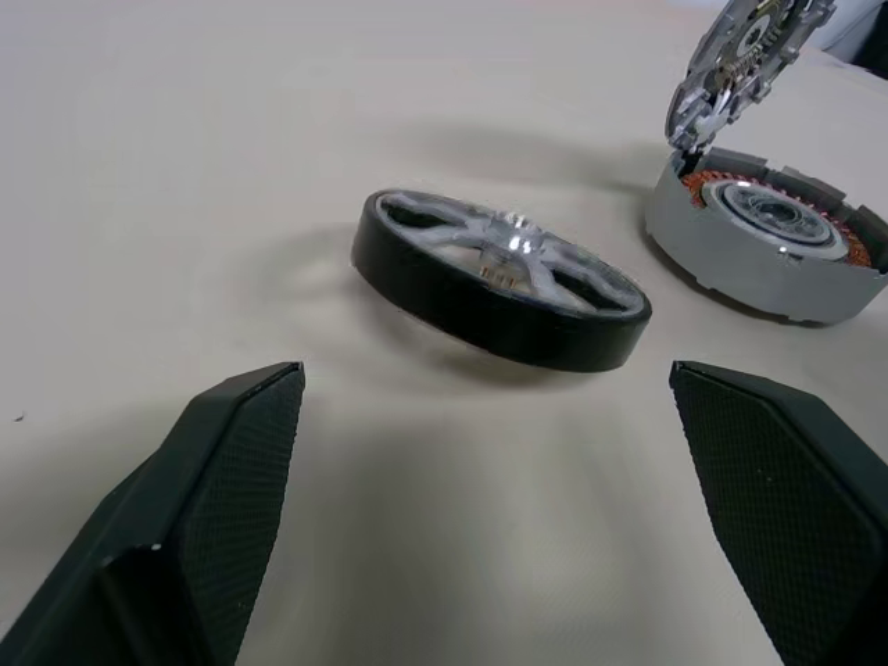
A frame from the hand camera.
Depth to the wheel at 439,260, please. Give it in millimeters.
124
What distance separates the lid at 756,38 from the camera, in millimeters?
206
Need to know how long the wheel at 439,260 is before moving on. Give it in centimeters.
7.7
